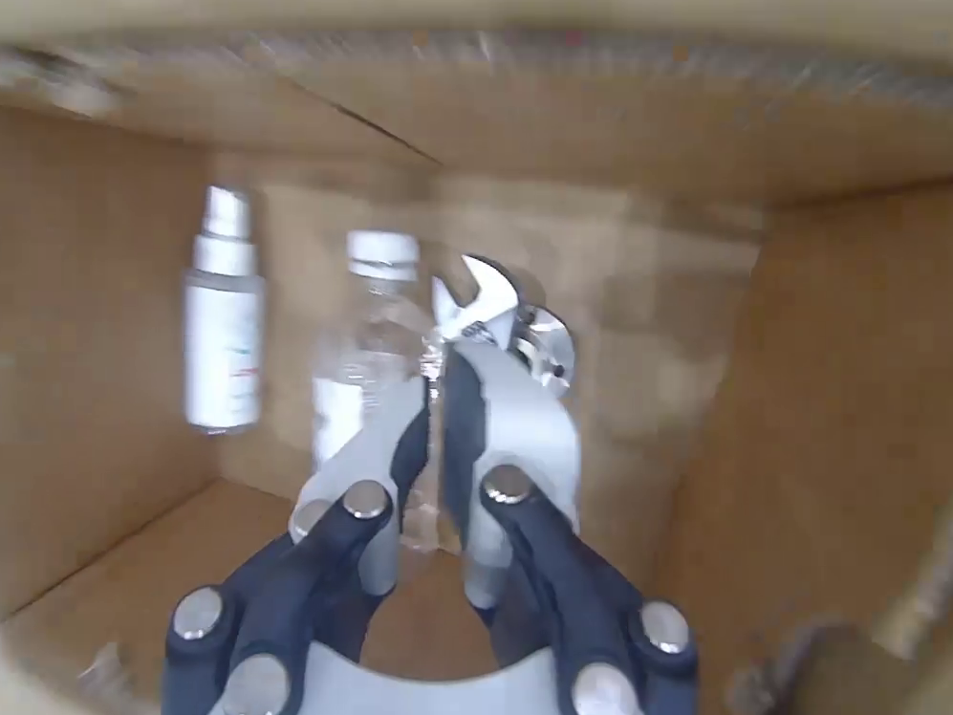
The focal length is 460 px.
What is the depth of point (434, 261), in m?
0.225
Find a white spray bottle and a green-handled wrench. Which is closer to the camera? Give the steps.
White spray bottle: at (225, 344), depth: about 25.5 cm
Green-handled wrench: at (478, 301), depth: about 21.6 cm
Comparison: 21.6 < 25.5
Closer to the camera: green-handled wrench
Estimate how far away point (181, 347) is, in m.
0.262
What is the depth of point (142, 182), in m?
0.215
